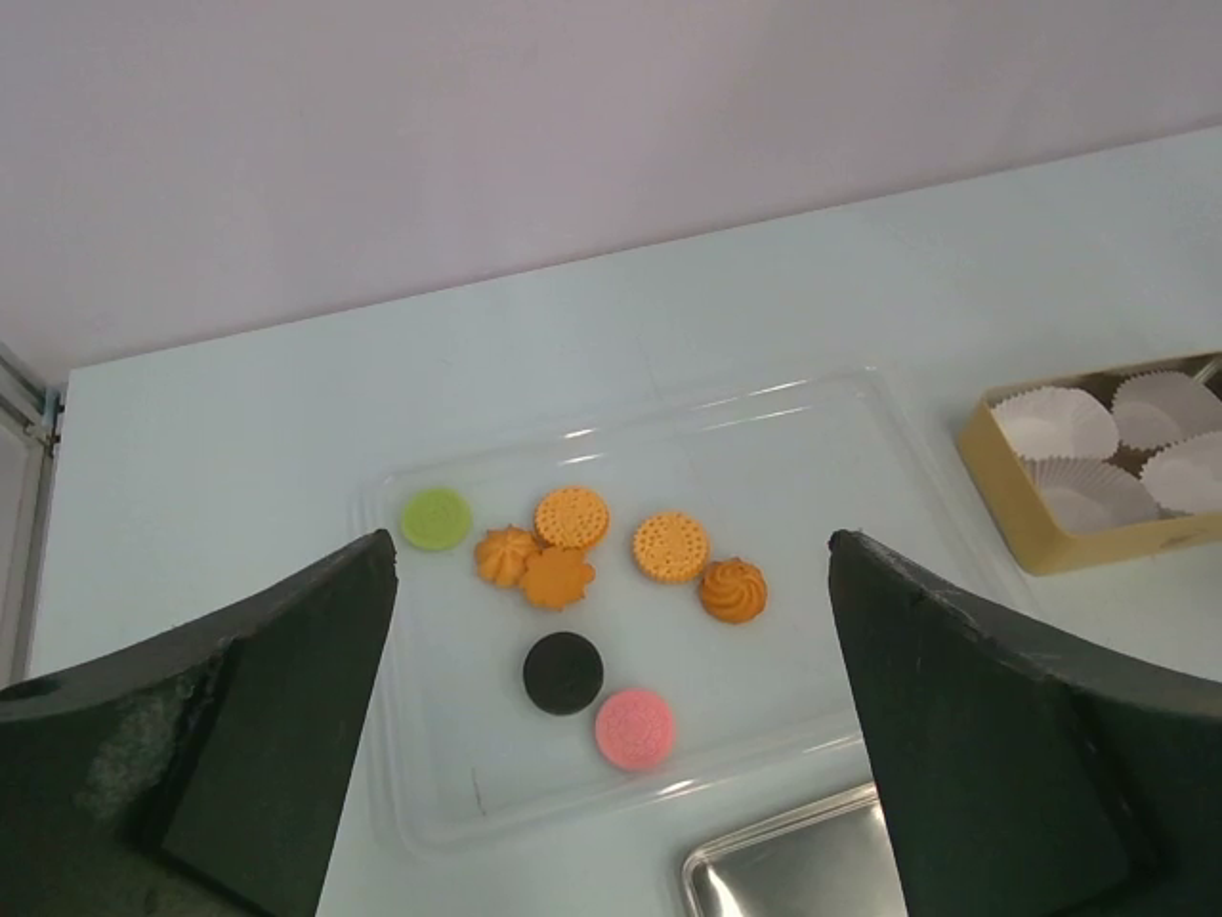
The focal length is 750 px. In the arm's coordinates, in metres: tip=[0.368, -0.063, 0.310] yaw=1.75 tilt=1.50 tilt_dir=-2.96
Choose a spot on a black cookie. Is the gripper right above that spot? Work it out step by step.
Black cookie: at (564, 673)
Spot straight below the gripper: (627, 824)
Offset right in the picture ≈ -0.035 m
Offset up in the picture ≈ 0.076 m
Picture right, in the arm's axes = (cos(yaw), sin(yaw)) = (cos(1.75), sin(1.75)) = (-0.178, 0.984)
Picture up, in the arm's axes = (-sin(yaw), cos(yaw)) = (-0.984, -0.178)
Move = offset right × picture right + offset up × picture up = -0.035 × (-0.178, 0.984) + 0.076 × (-0.984, -0.178) = (-0.069, -0.048) m
Target = tip + move = (0.368, -0.063) + (-0.069, -0.048) = (0.299, -0.111) m
Length of the move = √((-0.069)² + (-0.048)²) = 0.084 m
Lined up (within 0.02 m)? 0.084 ≥ 0.02, so no
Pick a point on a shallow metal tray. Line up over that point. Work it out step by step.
Shallow metal tray: at (802, 870)
Spot straight below the gripper: (627, 824)
Offset right in the picture ≈ 0.090 m
Offset up in the picture ≈ -0.021 m
Picture right, in the arm's axes = (cos(yaw), sin(yaw)) = (cos(1.75), sin(1.75)) = (-0.178, 0.984)
Picture up, in the arm's axes = (-sin(yaw), cos(yaw)) = (-0.984, -0.178)
Move = offset right × picture right + offset up × picture up = 0.090 × (-0.178, 0.984) + (-0.021) × (-0.984, -0.178) = (0.005, 0.092) m
Target = tip + move = (0.368, -0.063) + (0.005, 0.092) = (0.373, 0.029) m
Length of the move = √(0.005² + 0.092²) = 0.092 m
Lined up to begin with (within 0.02 m)? 0.092 ≥ 0.02, so no
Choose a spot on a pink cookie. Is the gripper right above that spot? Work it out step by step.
Pink cookie: at (634, 726)
Spot straight below the gripper: (627, 824)
Offset right in the picture ≈ 0.005 m
Offset up in the picture ≈ 0.049 m
Picture right, in the arm's axes = (cos(yaw), sin(yaw)) = (cos(1.75), sin(1.75)) = (-0.178, 0.984)
Picture up, in the arm's axes = (-sin(yaw), cos(yaw)) = (-0.984, -0.178)
Move = offset right × picture right + offset up × picture up = 0.005 × (-0.178, 0.984) + 0.049 × (-0.984, -0.178) = (-0.049, -0.004) m
Target = tip + move = (0.368, -0.063) + (-0.049, -0.004) = (0.319, -0.067) m
Length of the move = √((-0.049)² + (-0.004)²) = 0.049 m
Lined up (within 0.02 m)? 0.049 ≥ 0.02, so no
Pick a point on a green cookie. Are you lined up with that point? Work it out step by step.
Green cookie: at (436, 518)
Spot straight below the gripper: (627, 824)
Offset right in the picture ≈ -0.123 m
Offset up in the picture ≈ 0.182 m
Picture right, in the arm's axes = (cos(yaw), sin(yaw)) = (cos(1.75), sin(1.75)) = (-0.178, 0.984)
Picture up, in the arm's axes = (-sin(yaw), cos(yaw)) = (-0.984, -0.178)
Move = offset right × picture right + offset up × picture up = -0.123 × (-0.178, 0.984) + 0.182 × (-0.984, -0.178) = (-0.157, -0.153) m
Target = tip + move = (0.368, -0.063) + (-0.157, -0.153) = (0.211, -0.216) m
Length of the move = √((-0.157)² + (-0.153)²) = 0.219 m
Lined up (within 0.02 m)? 0.219 ≥ 0.02, so no
